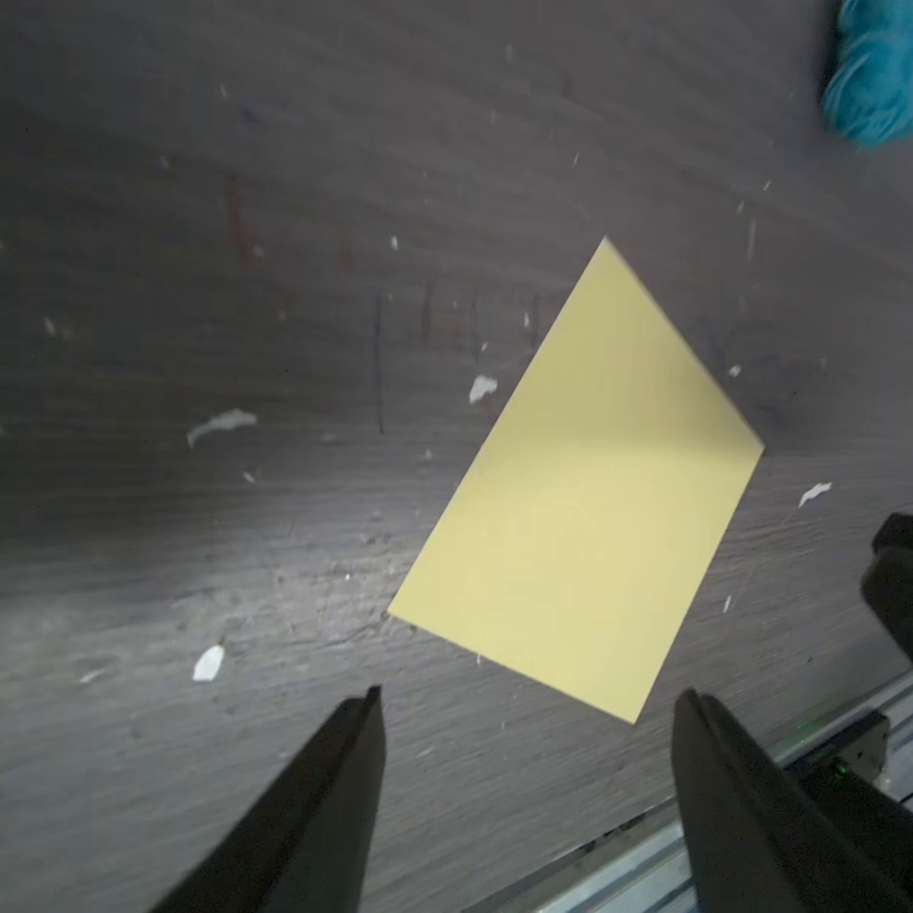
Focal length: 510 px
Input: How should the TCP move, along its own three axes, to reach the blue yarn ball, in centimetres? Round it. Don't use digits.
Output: right seventeen centimetres, then up fourteen centimetres, then forward twenty-two centimetres
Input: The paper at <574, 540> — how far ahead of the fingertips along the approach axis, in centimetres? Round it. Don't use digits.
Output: ten centimetres
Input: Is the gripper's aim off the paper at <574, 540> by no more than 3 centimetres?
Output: no
